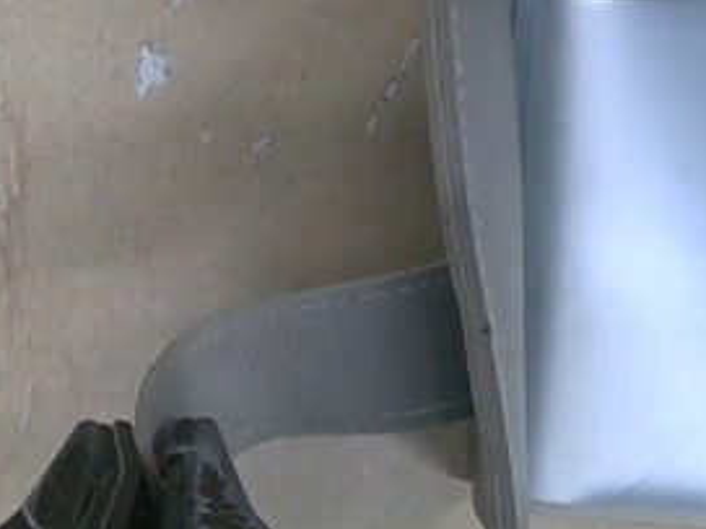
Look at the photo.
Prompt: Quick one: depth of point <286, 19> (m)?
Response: Relative to the camera, point <286, 19> sits at a depth of 0.186 m.

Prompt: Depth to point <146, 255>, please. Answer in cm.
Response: Point <146, 255> lies at roughly 19.0 cm from the camera.

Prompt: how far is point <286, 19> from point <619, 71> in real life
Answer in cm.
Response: Taking depth into account, point <619, 71> and point <286, 19> are 5.4 cm apart.

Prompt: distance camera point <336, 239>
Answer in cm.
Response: The z-distance from the camera to point <336, 239> is 19.9 cm.

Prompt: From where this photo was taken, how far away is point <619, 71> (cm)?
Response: Looking through the camera, point <619, 71> is about 18.5 cm away.

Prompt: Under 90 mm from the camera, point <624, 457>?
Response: no

